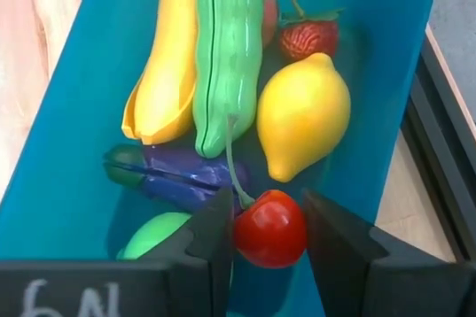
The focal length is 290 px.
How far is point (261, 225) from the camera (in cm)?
9.7
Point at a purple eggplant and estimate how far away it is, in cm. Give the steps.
Position in the image: (179, 177)
Endpoints: (161, 198), (175, 148)
Apparent span = √((175 − 161)² + (198 − 148)²) = 52 px
True span ≈ 2.6 cm
Depth = focal length × true span / apparent span = 290 × 2.6 / 52 = 14.5 cm
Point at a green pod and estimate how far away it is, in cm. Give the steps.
Position in the image: (230, 18)
Endpoints: (197, 77), (257, 80)
Apparent span = √((257 − 197)² + (80 − 77)²) = 60 px
True span ≈ 2.8 cm
Depth = focal length × true span / apparent span = 290 × 2.8 / 60 = 13.5 cm
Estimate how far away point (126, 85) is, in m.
0.148
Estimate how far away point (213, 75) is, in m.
0.131
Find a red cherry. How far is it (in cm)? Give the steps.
Position in the image: (269, 227)
Endpoints: (250, 208), (298, 260)
Apparent span = √((298 − 250)² + (260 − 208)²) = 71 px
True span ≈ 2.5 cm
Depth = focal length × true span / apparent span = 290 × 2.5 / 71 = 10.2 cm
